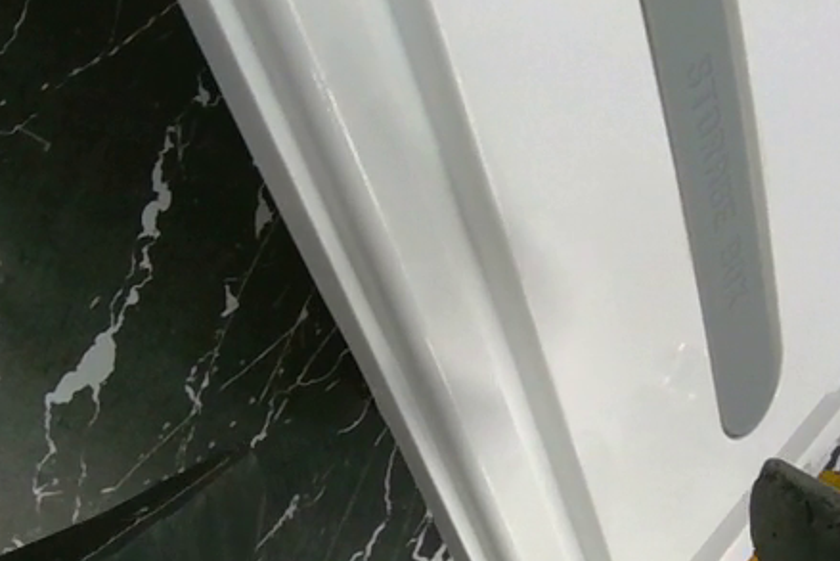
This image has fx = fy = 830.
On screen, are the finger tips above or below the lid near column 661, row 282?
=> Below.
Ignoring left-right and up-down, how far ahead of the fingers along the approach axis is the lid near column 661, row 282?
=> 7.9 cm.
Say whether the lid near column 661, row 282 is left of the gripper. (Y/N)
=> N.
